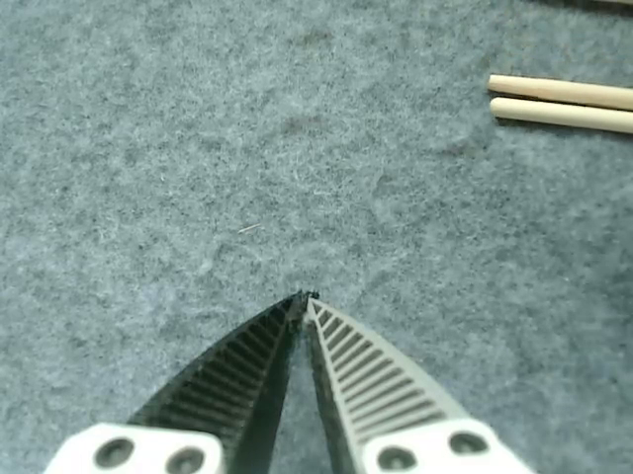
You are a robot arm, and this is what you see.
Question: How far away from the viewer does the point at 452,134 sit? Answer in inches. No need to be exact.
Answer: 5 inches

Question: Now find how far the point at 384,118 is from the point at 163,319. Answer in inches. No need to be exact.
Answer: 4 inches

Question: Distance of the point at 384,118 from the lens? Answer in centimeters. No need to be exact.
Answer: 14 centimeters

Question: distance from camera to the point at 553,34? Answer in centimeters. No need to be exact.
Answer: 14 centimeters

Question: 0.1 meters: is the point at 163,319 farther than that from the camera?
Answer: yes

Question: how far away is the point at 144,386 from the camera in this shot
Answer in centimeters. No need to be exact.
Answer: 15 centimeters

